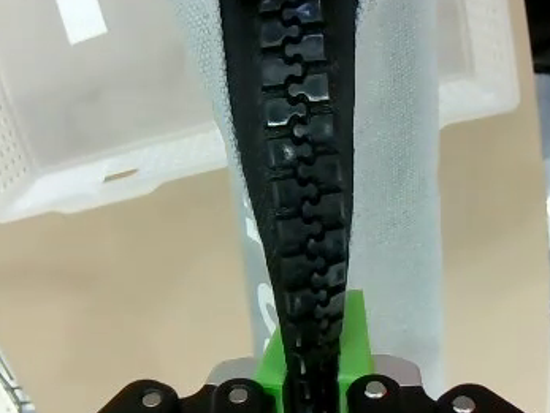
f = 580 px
| further back: the point at 401,165 or the point at 8,348 | point at 8,348 |
| deeper of the point at 546,24 and the point at 309,385 | point at 546,24 |
| the point at 65,282 z-depth (cm) | 55.1 |
| depth at the point at 190,312 (cm) | 55.7 |
| the point at 46,390 depth value (cm) | 60.6 |
| 3D distance between the point at 65,282 and the point at 8,348 (cm) | 13.2 |
| the point at 546,24 / the point at 401,165 distance (cm) | 45.8 |
